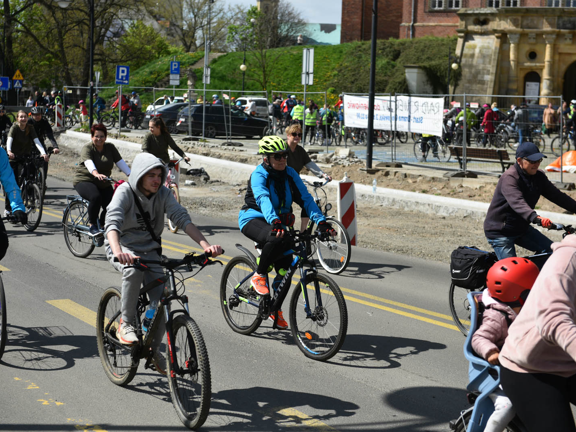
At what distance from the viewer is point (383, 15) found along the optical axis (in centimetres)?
7435

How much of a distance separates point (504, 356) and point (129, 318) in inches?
104

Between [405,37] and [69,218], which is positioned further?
[405,37]

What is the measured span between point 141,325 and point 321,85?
54.9m

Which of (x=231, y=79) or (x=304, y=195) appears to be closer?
(x=304, y=195)

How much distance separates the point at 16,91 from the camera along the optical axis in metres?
53.6

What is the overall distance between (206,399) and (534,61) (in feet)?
157

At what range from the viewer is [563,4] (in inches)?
1944

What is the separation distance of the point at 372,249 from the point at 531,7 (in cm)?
4126

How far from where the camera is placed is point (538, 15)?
153 ft

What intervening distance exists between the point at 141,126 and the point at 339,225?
24.6 m

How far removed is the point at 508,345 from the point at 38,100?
39792mm

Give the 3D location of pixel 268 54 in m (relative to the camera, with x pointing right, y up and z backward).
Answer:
(-1.73, 14.23, -64.48)

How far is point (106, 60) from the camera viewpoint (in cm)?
5601

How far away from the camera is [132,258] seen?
4416 millimetres

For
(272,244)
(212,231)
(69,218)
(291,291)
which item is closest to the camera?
(272,244)

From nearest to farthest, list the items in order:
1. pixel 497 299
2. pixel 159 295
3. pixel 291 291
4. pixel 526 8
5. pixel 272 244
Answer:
pixel 497 299, pixel 159 295, pixel 272 244, pixel 291 291, pixel 526 8

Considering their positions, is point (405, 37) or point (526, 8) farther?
point (405, 37)

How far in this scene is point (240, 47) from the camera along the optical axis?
6763 centimetres

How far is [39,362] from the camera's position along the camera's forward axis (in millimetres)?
5759

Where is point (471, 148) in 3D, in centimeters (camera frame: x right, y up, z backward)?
(483, 178, -1944)

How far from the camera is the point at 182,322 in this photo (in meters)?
4.46

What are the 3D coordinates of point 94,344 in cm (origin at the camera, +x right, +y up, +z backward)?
(-166, -110, -626)
